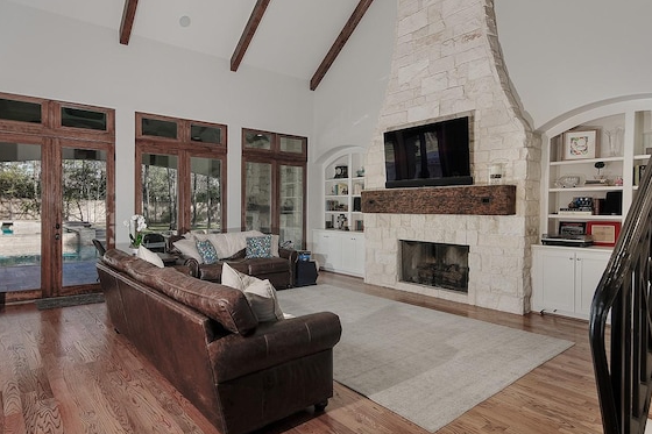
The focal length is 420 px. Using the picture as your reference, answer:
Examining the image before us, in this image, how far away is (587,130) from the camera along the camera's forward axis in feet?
16.9

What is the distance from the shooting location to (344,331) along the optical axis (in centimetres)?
435

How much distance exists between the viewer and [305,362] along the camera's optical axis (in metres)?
2.59

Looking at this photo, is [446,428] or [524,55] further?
[524,55]

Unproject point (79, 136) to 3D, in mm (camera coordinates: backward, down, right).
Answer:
(-5946, -1160, -3553)

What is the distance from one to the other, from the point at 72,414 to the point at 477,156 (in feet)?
16.7

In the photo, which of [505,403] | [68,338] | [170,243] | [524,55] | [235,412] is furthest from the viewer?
[170,243]

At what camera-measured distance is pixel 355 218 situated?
8.30 metres

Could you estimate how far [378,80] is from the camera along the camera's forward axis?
7.29m

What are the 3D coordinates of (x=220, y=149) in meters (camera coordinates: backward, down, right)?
(-7.42, -1.21, -1.89)

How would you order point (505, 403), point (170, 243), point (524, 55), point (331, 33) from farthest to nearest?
point (331, 33) > point (170, 243) > point (524, 55) > point (505, 403)

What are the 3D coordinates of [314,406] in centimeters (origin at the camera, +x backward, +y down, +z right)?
(-279, 126, -7)

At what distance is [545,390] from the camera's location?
3086 mm

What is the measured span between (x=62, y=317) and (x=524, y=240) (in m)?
5.64

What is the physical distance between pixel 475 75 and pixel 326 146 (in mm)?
3569

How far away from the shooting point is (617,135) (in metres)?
4.95

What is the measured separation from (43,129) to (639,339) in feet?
22.1

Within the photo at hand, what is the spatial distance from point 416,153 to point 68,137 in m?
5.02

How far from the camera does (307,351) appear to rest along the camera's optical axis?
2567 millimetres

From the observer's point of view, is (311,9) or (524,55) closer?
(524,55)

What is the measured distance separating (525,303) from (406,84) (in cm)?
358

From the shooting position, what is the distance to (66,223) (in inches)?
232

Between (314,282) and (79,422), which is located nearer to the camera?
(79,422)
